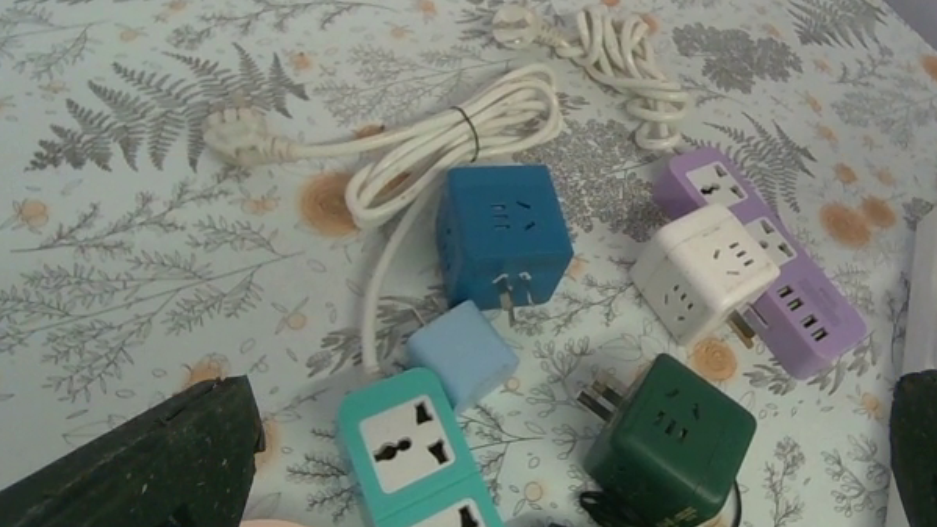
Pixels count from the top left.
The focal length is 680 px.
Query: Could you work out the distance between the plug near (x=703, y=269) and the purple power strip near (x=809, y=326)?
A. 0.09 m
B. 0.17 m
Result: A.
Query: If I'm looking through this camera, how far away is the purple power strip?
A. 0.71 m
B. 0.41 m
Result: B.
Query: 0.2 m of clearance, enough for the plug near (x=703, y=269)?
A. Yes
B. No
Result: A.
Query: How far back from the lens is the plug near (x=703, y=269)?
A. 0.70 m
B. 1.31 m
C. 0.37 m
Result: C.
